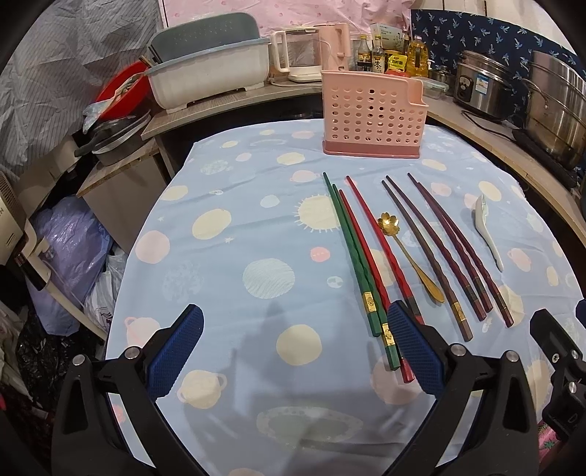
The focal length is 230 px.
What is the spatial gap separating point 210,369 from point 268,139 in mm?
421

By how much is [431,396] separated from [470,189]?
1.050 feet

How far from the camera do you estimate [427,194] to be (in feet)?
0.899

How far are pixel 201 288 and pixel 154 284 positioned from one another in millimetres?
61

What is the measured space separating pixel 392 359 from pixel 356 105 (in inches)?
13.36

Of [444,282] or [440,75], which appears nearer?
[444,282]

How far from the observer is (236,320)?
0.592 feet

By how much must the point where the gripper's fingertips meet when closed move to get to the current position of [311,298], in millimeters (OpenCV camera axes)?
(16, 18, 60)

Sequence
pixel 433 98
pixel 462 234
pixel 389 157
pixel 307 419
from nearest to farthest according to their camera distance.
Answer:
pixel 307 419
pixel 462 234
pixel 389 157
pixel 433 98

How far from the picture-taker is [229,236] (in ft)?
0.817

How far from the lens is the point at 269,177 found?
12.85 inches

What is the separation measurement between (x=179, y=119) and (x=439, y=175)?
0.610 metres

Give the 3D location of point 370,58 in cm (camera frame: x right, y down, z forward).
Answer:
(38.3, -89.8, 81.3)

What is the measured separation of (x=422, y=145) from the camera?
1.273ft

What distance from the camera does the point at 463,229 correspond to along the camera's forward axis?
0.228m

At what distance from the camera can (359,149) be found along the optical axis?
0.356 m

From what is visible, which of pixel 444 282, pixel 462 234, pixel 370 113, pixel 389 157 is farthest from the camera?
pixel 389 157

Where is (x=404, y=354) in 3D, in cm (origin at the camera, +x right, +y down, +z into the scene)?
(5.2, 5.5, 8.7)

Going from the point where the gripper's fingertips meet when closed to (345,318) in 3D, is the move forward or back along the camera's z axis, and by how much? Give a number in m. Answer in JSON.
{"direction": "forward", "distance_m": 0.044}

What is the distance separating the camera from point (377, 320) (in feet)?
0.542

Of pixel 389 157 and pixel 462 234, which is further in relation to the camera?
pixel 389 157

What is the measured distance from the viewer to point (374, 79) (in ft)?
0.855

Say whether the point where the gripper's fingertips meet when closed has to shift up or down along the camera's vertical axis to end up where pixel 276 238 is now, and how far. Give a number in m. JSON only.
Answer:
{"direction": "up", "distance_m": 0.035}

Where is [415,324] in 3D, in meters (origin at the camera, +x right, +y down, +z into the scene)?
(0.053, 0.038, 0.083)

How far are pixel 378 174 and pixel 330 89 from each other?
15.3 centimetres

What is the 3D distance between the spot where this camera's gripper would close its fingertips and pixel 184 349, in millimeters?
69

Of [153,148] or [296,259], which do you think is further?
[153,148]
